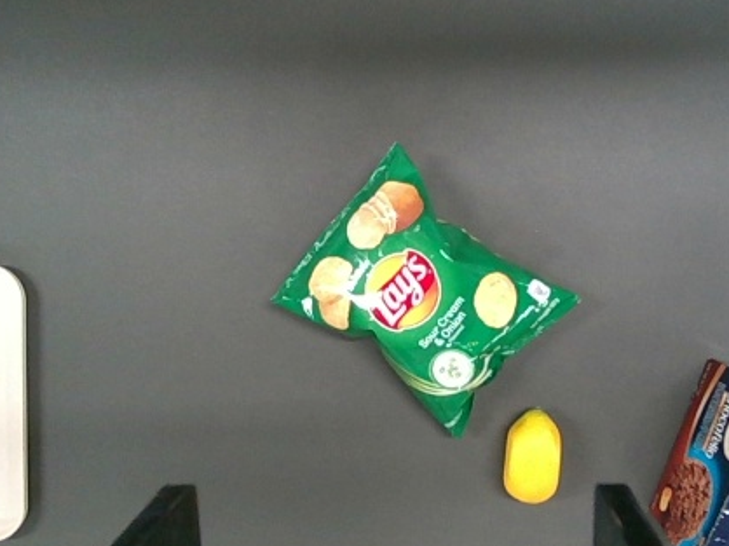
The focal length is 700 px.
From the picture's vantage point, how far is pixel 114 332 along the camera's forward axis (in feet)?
2.038

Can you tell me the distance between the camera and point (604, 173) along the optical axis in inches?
22.51

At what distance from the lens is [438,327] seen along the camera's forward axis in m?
0.550

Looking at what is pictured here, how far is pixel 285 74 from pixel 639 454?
0.453 meters

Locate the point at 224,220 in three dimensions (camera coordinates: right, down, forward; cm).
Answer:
(-11.8, -4.5, 60.3)

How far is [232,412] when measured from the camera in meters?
0.619

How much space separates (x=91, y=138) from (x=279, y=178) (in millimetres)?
159

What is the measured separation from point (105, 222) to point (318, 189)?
7.15 inches

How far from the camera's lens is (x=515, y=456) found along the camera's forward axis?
57.2cm

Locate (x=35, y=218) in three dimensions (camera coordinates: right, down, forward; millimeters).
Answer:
(-275, -46, 617)

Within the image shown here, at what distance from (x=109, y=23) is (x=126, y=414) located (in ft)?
1.085

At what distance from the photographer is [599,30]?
56.1cm

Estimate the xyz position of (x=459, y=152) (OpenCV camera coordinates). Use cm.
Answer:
(8.1, -10.2, 58.3)

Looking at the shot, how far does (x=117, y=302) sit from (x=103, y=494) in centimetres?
17.1

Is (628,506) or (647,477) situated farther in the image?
(647,477)

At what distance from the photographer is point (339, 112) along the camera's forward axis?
587mm

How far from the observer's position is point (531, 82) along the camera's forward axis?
1.873 ft

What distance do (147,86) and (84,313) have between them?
0.200 meters

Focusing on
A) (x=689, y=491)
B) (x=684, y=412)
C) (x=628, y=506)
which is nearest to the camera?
(x=628, y=506)

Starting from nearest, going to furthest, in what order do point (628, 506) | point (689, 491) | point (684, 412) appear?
point (628, 506), point (689, 491), point (684, 412)

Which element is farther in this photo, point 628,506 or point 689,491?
point 689,491

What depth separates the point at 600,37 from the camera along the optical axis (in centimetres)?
56.1

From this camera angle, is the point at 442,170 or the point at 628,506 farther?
the point at 442,170
